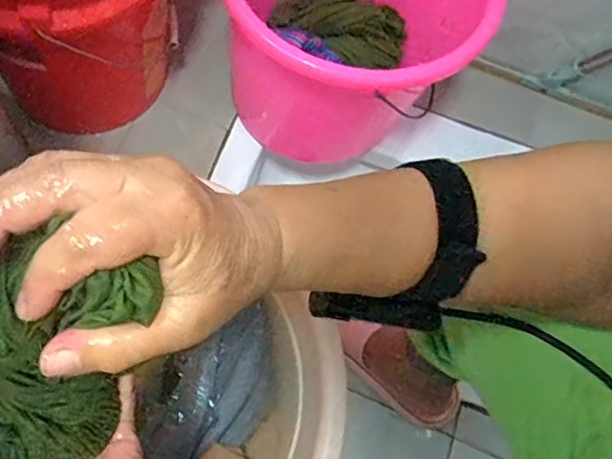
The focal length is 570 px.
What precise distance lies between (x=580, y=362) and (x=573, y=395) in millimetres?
30

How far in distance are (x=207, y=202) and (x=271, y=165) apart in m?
0.79

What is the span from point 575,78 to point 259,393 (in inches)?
28.02

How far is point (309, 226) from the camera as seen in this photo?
285 mm

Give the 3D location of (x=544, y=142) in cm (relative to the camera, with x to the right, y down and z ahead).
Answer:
(41.2, -16.0, 109.6)

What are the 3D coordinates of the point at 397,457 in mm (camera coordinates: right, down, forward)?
(110, 291, 794)

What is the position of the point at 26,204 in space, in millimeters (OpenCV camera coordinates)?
(-110, -10, 209)

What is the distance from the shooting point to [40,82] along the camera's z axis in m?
0.78

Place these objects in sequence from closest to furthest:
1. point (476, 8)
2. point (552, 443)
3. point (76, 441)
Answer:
point (76, 441), point (552, 443), point (476, 8)

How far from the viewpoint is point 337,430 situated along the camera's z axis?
2.069ft

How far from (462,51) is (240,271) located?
0.51 metres

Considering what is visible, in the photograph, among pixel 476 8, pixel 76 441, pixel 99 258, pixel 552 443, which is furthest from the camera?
pixel 476 8

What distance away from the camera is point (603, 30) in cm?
90.0

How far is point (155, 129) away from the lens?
88.3 centimetres

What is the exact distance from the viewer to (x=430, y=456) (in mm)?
800

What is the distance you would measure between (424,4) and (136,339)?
75.0 centimetres

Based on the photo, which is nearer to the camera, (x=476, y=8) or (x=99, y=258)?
(x=99, y=258)

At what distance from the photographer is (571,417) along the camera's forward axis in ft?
1.32

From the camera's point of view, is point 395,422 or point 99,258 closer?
point 99,258

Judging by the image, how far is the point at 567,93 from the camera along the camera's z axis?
3.317 feet

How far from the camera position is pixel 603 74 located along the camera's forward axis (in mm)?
966

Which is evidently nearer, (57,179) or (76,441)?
(57,179)

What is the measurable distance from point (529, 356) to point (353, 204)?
0.581 feet
